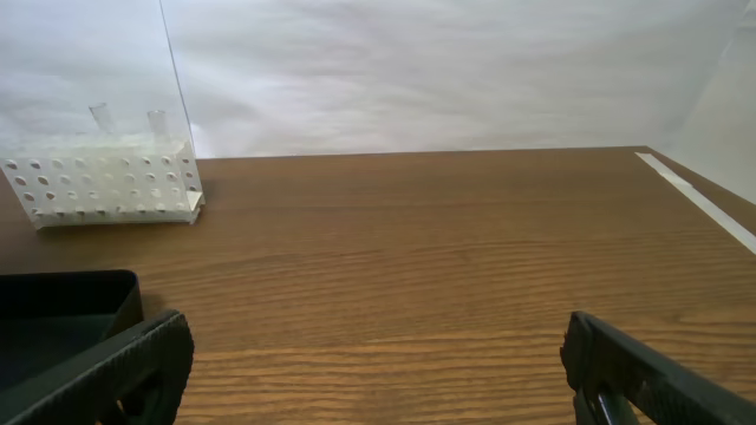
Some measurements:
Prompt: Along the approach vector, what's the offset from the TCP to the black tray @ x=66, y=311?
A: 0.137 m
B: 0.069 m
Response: A

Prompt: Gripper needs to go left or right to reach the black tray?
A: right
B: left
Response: B

